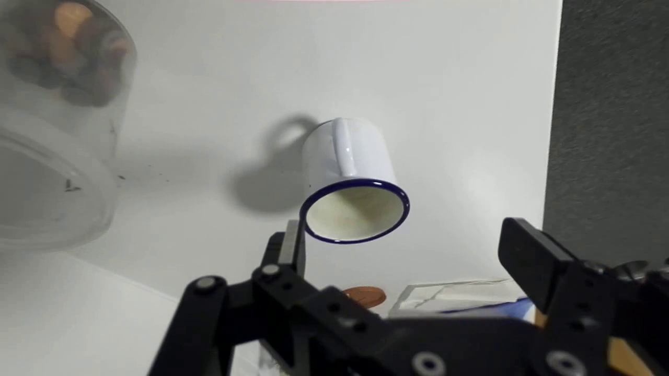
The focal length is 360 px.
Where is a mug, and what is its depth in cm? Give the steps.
Position in the image: (354, 209)
Edge pixels: (320, 125), (368, 241)
Apparent size = √((368 − 320)² + (241 − 125)²) = 126 px
True size ≈ 11.9 cm
Depth = focal length × true size ÷ apparent size = 360 × 11.9 ÷ 126 = 34.0 cm
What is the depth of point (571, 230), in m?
2.575
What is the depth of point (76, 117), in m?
0.168
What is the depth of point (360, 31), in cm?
26.0
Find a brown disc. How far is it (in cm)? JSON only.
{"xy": [368, 295], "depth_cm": 67.8}
